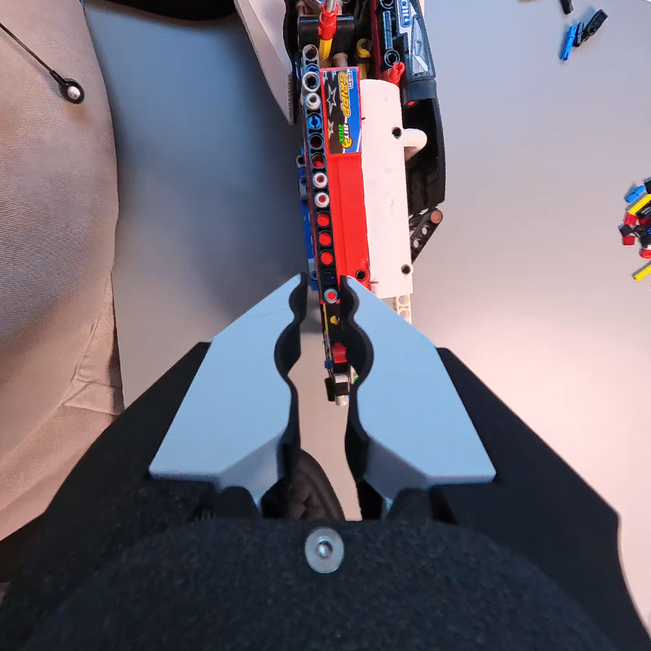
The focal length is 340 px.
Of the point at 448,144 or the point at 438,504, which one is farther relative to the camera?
the point at 448,144

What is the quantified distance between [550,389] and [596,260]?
11.8 centimetres

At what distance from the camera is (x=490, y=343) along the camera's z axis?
0.292 m

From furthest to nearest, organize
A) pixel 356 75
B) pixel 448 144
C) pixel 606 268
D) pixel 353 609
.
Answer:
pixel 606 268
pixel 448 144
pixel 356 75
pixel 353 609

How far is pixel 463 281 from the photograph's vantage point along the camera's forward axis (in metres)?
0.282

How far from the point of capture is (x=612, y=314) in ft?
0.978

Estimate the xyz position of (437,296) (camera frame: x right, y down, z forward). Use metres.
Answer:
(0.094, -0.025, 0.282)

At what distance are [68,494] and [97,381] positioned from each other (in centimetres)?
23.1

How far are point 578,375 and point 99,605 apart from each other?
362 mm

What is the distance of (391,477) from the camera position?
71mm

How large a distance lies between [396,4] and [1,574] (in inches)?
21.64

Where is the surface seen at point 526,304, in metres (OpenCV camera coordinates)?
(0.173, -0.019, 0.290)

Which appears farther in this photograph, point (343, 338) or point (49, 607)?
point (343, 338)

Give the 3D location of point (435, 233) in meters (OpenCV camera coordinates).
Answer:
(0.091, -0.076, 0.275)

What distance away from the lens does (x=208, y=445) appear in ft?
0.228

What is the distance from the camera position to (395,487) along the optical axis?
71 mm

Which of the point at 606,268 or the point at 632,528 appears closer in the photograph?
the point at 606,268

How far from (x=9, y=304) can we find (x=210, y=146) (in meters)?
0.163

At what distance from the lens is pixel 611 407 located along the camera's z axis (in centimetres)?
31.0

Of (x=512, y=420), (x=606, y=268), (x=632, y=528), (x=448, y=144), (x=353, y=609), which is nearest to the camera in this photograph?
(x=353, y=609)

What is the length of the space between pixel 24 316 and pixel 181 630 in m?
0.213

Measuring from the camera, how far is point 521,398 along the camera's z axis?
30.1 cm

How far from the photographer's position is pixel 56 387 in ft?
0.729
